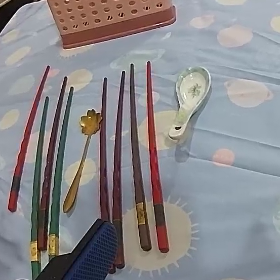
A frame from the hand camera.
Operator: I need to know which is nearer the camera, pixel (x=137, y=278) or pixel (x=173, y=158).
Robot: pixel (x=137, y=278)
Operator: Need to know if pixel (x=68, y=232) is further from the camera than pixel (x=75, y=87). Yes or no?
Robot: no
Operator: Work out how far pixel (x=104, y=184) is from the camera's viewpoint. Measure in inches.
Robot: ~11.2 inches
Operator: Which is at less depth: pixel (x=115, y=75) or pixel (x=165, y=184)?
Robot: pixel (x=165, y=184)
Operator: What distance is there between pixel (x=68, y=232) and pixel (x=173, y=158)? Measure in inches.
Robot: ~4.6 inches
